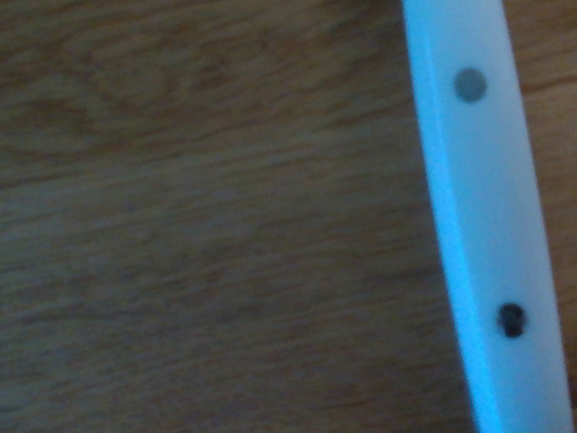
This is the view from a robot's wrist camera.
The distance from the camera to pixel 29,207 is 6.2in.
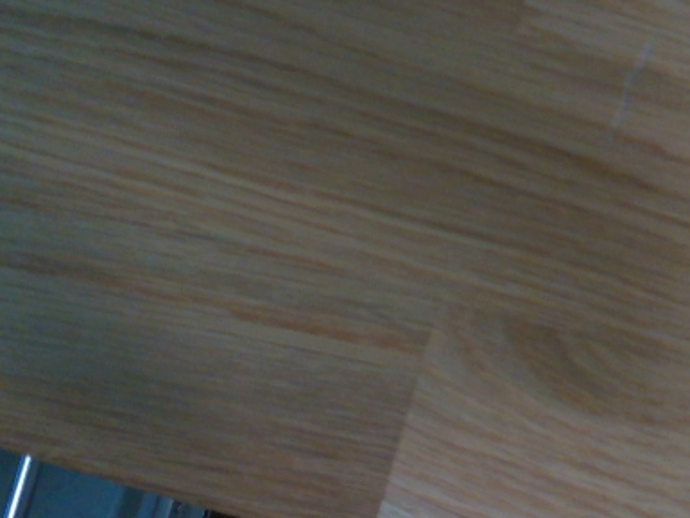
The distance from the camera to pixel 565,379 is 8.1in.
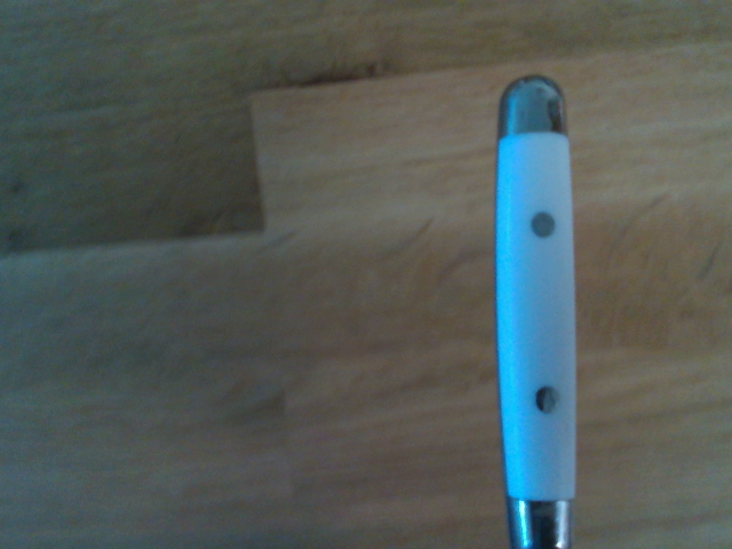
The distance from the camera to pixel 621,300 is 8.6in.
